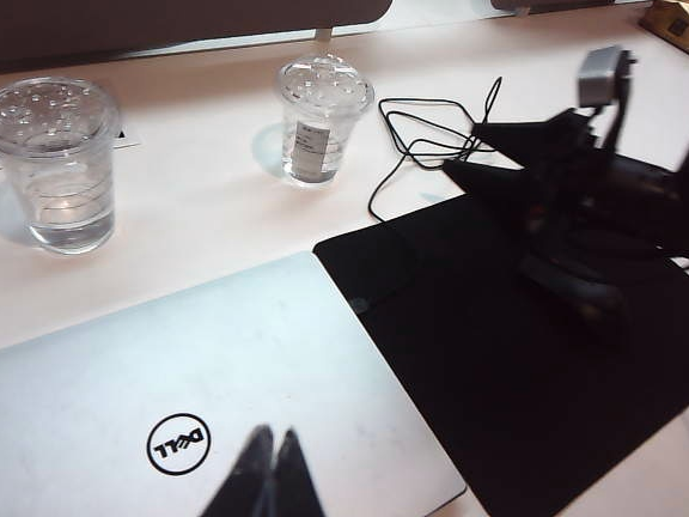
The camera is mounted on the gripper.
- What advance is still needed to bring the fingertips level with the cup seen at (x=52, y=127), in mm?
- 310 mm
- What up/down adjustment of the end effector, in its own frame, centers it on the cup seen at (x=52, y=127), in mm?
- Down by 45 mm
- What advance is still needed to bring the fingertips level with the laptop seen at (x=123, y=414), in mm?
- 194 mm
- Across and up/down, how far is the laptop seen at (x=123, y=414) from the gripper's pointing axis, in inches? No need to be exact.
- Left by 5 in, then down by 8 in
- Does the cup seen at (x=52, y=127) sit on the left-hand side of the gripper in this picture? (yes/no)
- Yes
